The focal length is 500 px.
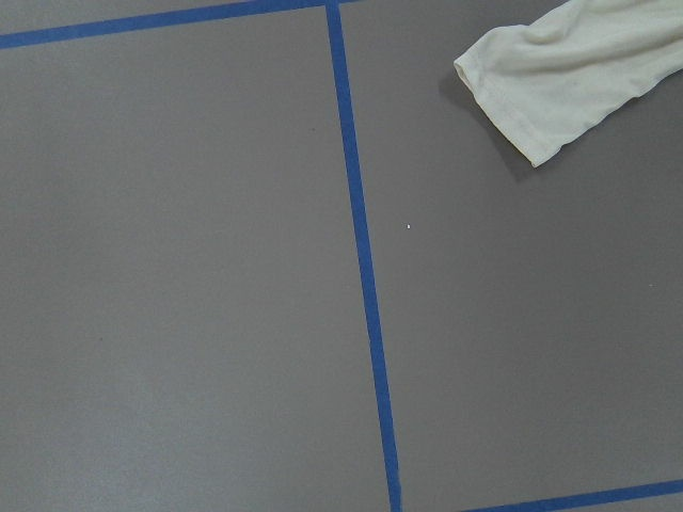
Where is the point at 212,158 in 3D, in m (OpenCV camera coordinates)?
(-0.095, -0.074, 0.365)

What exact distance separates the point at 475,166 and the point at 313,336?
174 mm

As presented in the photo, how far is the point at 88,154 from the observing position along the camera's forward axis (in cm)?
36.4

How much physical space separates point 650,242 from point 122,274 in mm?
395

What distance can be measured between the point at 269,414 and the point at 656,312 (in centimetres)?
30.3

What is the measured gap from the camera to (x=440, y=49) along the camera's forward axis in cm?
36.3

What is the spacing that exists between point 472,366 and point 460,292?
57 mm

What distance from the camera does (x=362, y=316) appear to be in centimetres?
37.2

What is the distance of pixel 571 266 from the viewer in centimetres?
37.2

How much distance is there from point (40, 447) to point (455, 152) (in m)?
0.38

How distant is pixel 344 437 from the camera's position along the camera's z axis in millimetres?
376

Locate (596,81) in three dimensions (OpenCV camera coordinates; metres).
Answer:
(0.185, -0.129, 0.361)

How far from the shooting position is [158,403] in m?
0.37

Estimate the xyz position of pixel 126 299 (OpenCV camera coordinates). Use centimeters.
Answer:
(-16.0, 3.0, 36.9)

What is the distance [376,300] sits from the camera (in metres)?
0.37

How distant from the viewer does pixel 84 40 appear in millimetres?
360

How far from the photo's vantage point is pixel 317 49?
36.1 cm

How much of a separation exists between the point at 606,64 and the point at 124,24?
352mm
